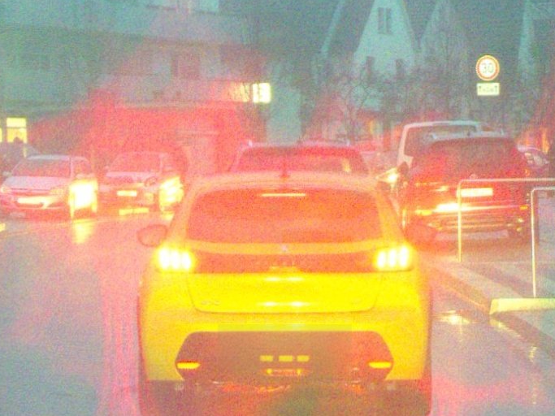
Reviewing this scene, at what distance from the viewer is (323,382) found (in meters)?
15.4

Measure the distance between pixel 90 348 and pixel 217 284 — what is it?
30.9 inches

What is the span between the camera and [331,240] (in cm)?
1548

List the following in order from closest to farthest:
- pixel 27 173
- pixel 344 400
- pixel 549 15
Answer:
pixel 344 400
pixel 27 173
pixel 549 15

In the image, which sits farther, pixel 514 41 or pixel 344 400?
pixel 514 41

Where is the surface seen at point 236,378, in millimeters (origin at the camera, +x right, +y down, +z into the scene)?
(-229, 930, 15333)

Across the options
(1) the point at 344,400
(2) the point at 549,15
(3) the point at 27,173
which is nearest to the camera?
(1) the point at 344,400

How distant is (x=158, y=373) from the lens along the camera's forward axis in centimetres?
1542

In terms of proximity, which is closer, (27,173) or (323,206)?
(323,206)

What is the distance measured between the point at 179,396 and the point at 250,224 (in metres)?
1.02

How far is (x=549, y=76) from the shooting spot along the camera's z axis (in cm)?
6860

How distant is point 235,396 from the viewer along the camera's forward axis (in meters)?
15.4

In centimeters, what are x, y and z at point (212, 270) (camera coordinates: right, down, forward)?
(-36, 35, 1552)

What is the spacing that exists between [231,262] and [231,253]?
0.05 metres

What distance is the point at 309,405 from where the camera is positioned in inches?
604

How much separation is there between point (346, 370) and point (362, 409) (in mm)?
237

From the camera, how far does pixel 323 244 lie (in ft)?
50.6

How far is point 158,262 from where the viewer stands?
15.4 meters

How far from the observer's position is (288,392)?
15359 mm

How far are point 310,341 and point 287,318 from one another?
19cm

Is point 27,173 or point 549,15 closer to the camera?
point 27,173

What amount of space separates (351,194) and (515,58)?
53.3 m

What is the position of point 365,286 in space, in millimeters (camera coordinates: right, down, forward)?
(485, 431, 15412)
